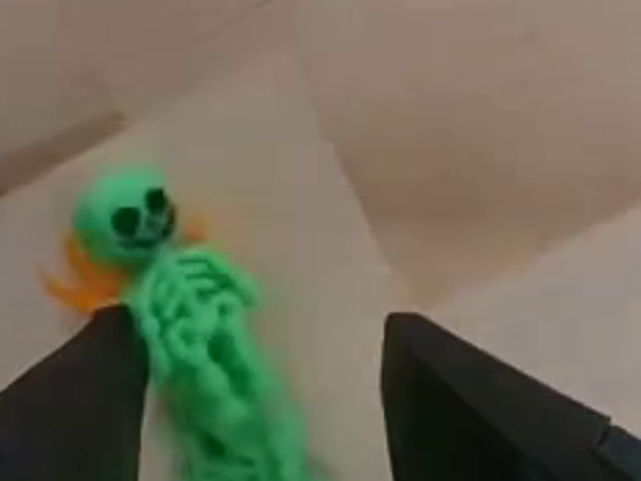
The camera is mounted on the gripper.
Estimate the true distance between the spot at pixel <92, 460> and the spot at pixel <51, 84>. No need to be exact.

5 centimeters

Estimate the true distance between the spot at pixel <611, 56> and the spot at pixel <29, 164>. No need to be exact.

8 centimeters

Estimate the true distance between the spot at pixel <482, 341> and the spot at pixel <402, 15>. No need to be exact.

5 centimeters

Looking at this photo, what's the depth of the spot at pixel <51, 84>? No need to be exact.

11 centimeters

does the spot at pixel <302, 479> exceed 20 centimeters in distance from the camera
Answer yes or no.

no

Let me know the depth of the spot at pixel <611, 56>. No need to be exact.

12 centimeters

